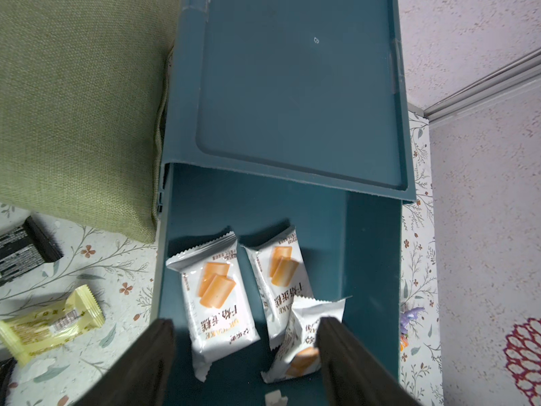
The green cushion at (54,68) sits 23.6 centimeters from the gripper's fingertips.
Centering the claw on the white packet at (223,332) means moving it 2.1 centimeters left and 7.1 centimeters down.
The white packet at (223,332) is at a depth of 17.1 centimeters.
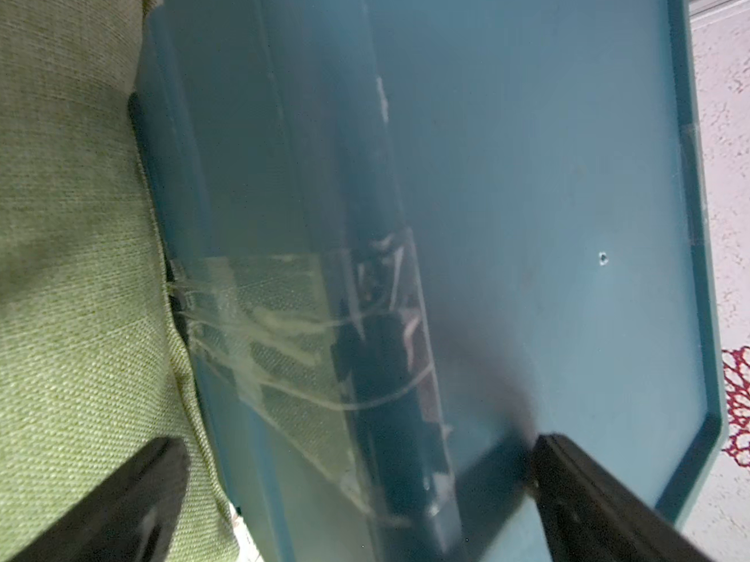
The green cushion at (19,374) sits 11.0 centimeters from the gripper's fingertips.
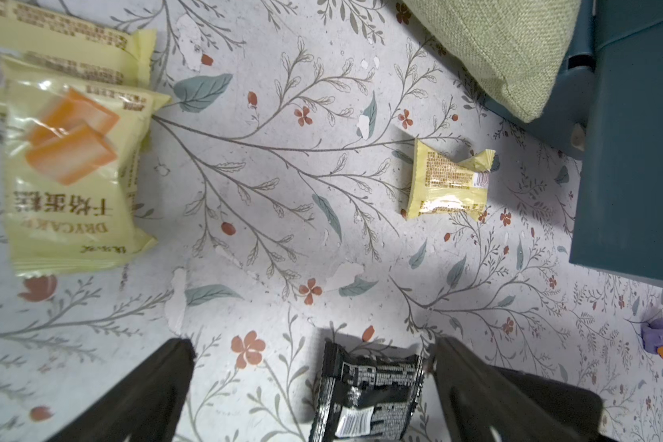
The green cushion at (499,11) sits 18.7 centimeters from the gripper's fingertips.
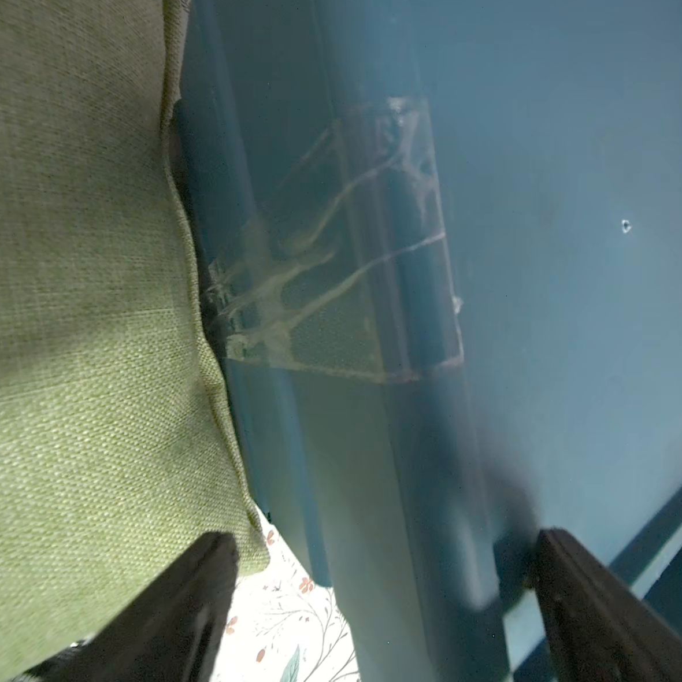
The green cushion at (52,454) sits 11.8 centimeters from the gripper's fingertips.
